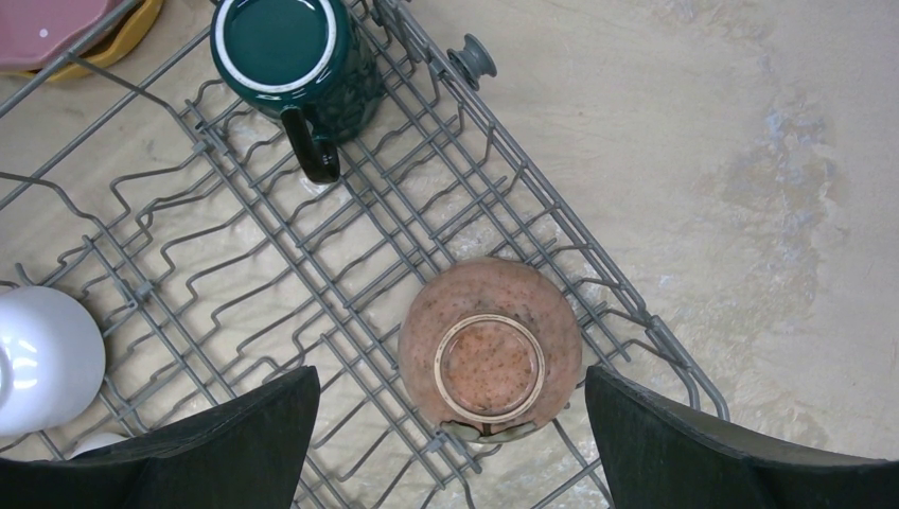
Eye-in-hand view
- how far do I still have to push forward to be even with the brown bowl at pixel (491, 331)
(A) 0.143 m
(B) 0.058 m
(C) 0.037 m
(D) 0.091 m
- D
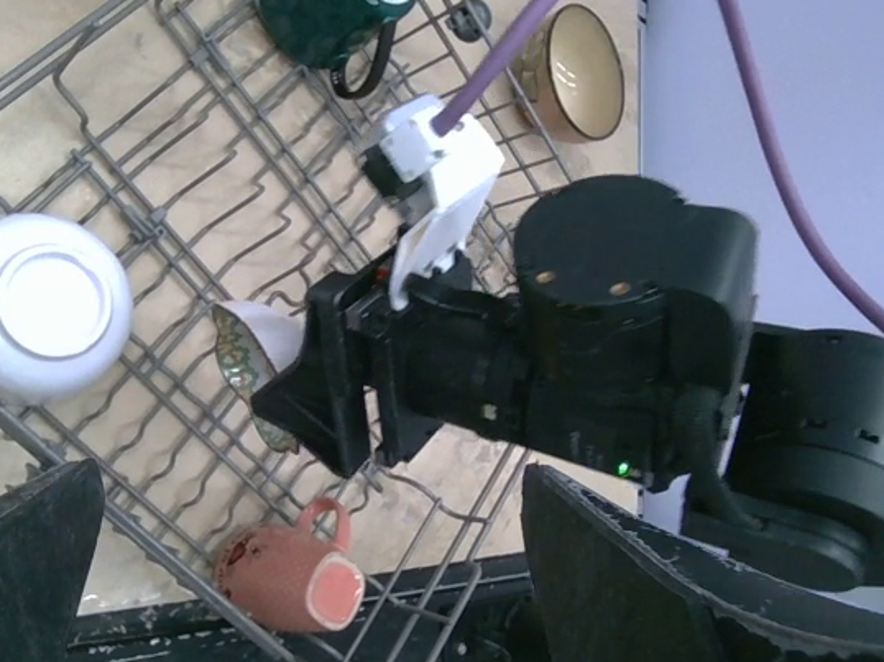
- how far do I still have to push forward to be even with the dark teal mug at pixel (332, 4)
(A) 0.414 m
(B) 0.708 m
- A
